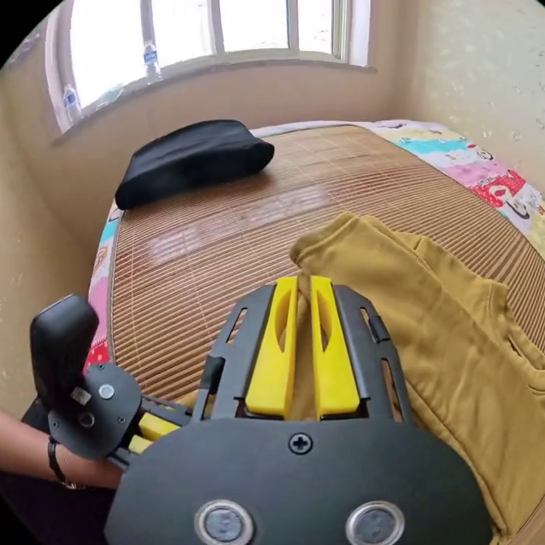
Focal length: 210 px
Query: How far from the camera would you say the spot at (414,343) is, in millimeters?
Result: 168 millimeters
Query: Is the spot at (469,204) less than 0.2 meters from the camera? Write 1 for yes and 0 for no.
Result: 0
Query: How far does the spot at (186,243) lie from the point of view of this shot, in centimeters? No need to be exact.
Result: 33 centimeters
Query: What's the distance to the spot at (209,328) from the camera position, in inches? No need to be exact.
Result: 9 inches
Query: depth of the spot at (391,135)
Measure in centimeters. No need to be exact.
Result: 65 centimeters
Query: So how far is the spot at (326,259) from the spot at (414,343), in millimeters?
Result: 132 millimeters
